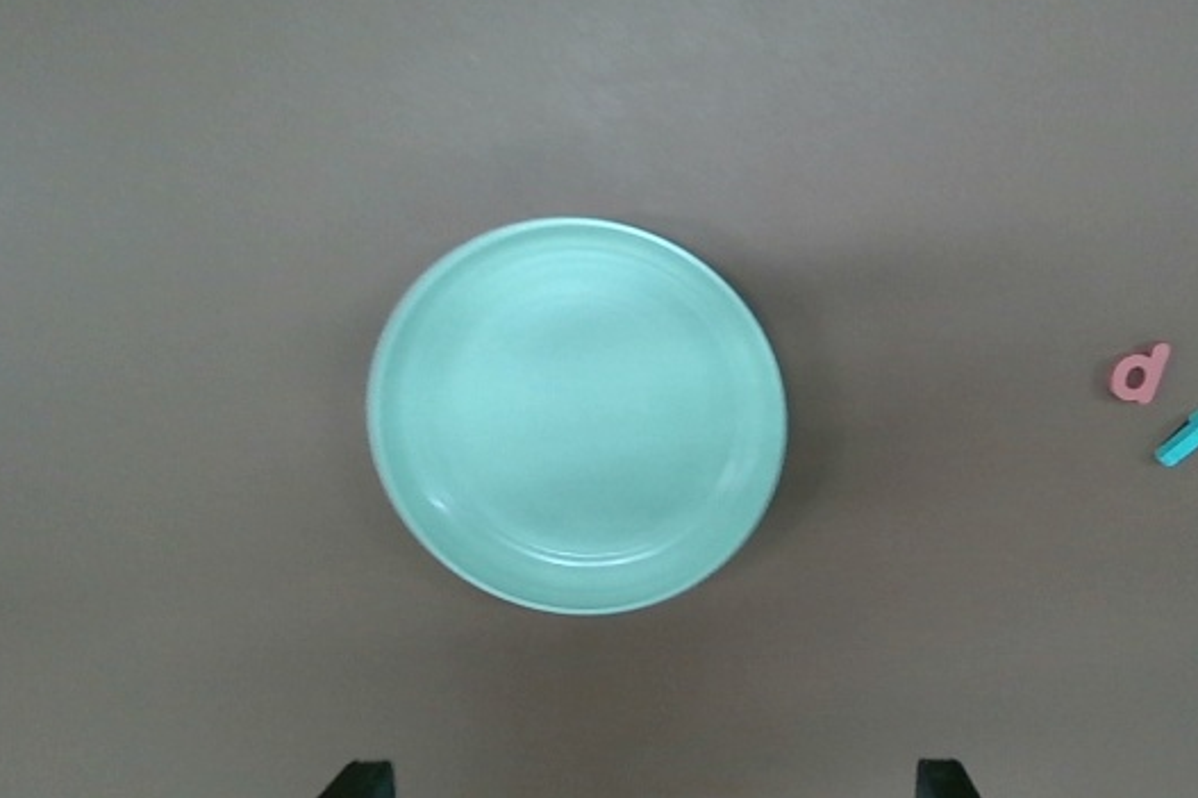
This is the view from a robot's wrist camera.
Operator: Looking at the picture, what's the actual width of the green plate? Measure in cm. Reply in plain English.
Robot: About 19.8 centimetres across.
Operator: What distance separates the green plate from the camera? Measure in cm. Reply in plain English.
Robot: 44.1 centimetres, roughly.
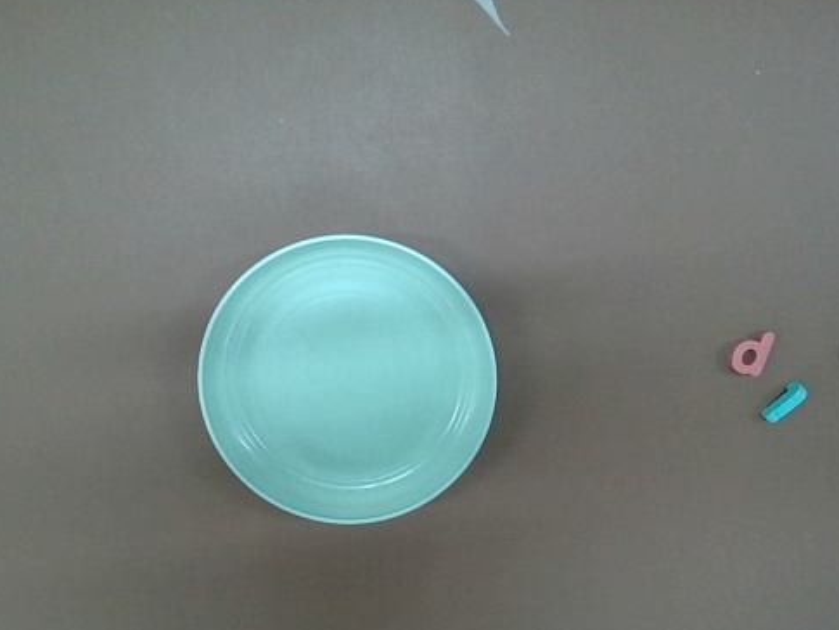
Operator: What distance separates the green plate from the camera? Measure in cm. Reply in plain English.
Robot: 46.3 centimetres, roughly.
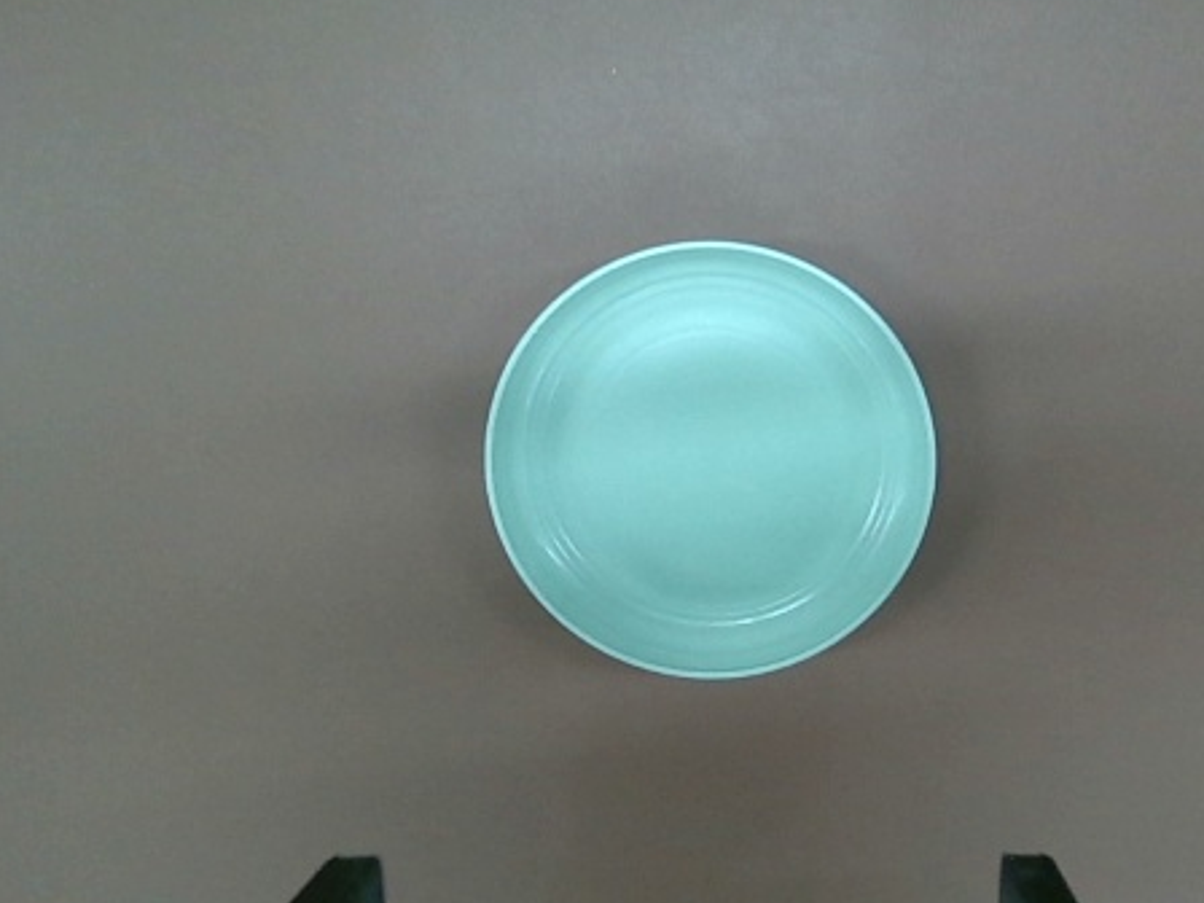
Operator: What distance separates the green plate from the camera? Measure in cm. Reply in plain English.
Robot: 47.5 centimetres, roughly.
